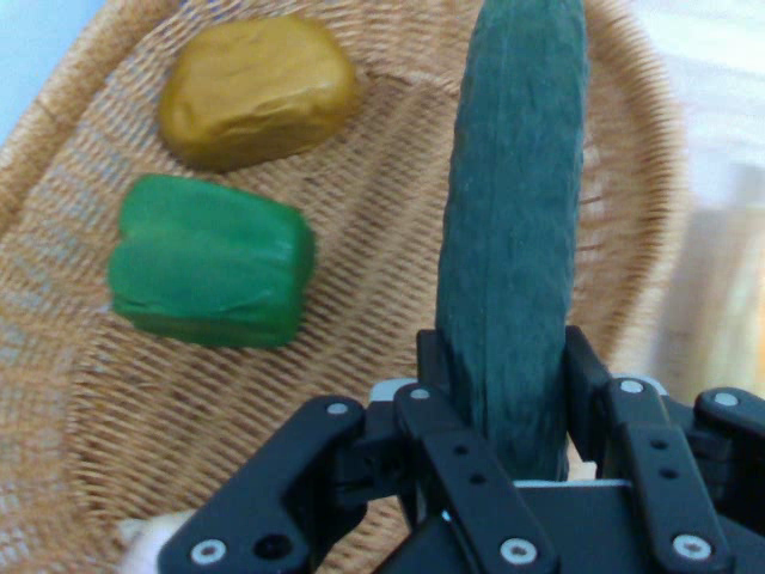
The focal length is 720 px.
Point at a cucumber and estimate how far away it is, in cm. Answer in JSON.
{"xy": [513, 229], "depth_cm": 17.0}
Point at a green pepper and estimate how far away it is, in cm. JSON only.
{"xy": [210, 276], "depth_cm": 29.6}
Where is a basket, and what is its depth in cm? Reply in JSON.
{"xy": [359, 360], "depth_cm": 33.5}
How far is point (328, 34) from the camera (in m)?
0.35
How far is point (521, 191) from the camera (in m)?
0.17
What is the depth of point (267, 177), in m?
0.37
